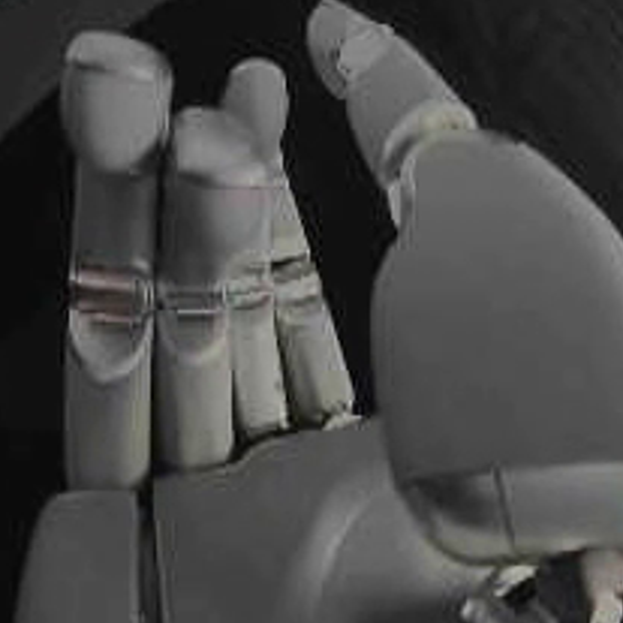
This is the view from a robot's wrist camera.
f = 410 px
- Camera distance of point (106,16)?
- 8.4 inches
- Point (540,76) — depth?
- 38.5 inches
- how far between point (91,7) and point (522,34)
- 46.9 inches
- Determine the distance from point (106,16) to point (498,46).
- 40.7 inches
- Find how much deeper point (498,46) is than point (31,82) in this image.
- 28.2 inches
- How far is point (543,1) away from point (31,82)?
- 57.3 inches
- Along the viewing direction, how far away is point (522,34)?
- 38.0 inches
- Depth of point (543,1) from the viewer?
- 40.9 inches
